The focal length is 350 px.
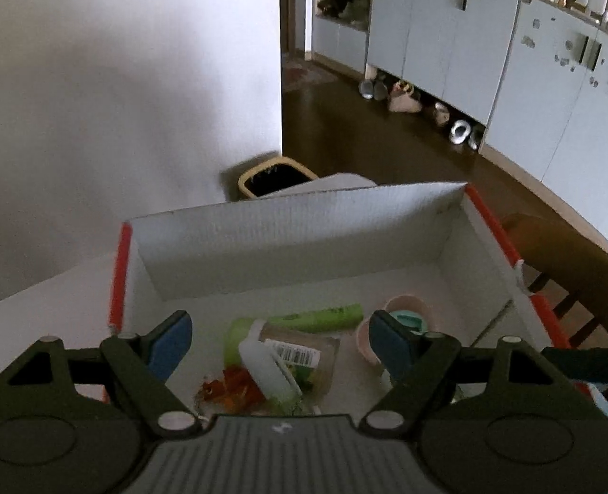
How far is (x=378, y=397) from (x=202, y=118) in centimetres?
95.7

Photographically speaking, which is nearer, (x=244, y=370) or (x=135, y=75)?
(x=244, y=370)

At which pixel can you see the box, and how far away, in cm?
[285, 219], 26.4 cm

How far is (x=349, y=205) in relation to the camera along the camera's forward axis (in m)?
0.268

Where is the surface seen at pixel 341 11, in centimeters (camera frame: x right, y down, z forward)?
(30.3, -170.7, 217.4)

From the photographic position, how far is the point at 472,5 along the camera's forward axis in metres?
1.354

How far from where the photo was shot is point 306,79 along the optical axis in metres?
2.348

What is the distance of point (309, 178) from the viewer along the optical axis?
1.165m

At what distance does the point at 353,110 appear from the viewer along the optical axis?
2082mm

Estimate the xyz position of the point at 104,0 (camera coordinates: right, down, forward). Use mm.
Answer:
(-460, -575, 585)

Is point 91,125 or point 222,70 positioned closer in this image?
point 91,125

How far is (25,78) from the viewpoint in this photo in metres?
0.580

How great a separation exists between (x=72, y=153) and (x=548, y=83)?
1.915m

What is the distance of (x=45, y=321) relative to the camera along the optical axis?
0.926ft

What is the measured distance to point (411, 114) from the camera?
2.096 meters

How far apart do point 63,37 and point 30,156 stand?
32.9cm

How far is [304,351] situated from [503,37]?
182.2 cm

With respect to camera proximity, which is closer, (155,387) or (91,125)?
(155,387)
